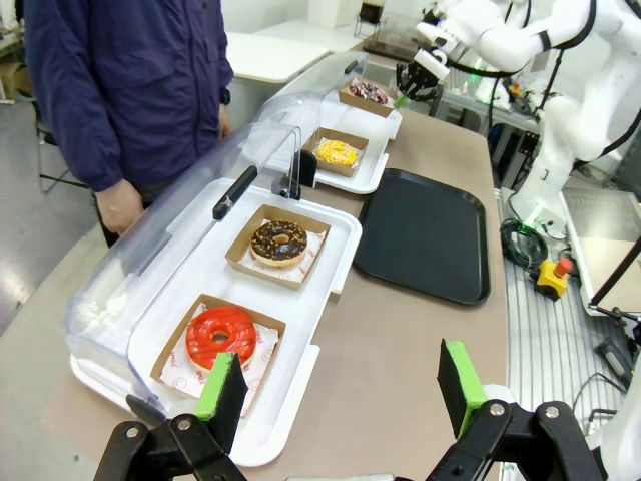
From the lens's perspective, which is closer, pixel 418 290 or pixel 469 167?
pixel 418 290

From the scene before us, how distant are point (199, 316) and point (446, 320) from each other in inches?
14.86

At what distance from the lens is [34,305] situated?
4.297 feet

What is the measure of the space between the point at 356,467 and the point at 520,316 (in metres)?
0.575

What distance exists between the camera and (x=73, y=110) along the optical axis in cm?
44.2

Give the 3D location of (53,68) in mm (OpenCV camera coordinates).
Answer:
(-426, -297, 389)

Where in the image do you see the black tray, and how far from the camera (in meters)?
[426,231], 0.701 meters

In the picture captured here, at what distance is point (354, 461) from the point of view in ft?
1.280

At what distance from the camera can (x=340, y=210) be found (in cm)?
65.8

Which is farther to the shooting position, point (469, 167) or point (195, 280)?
point (469, 167)

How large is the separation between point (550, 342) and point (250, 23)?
7.294ft

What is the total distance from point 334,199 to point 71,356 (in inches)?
21.71

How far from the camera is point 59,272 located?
4.798 ft

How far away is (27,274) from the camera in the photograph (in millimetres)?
1432

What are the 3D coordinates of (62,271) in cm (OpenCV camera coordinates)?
(-132.4, 5.8, 147.1)

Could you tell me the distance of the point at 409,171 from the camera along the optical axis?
0.853 meters

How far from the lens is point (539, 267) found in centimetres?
87.5

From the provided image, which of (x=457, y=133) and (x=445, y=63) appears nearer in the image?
(x=445, y=63)
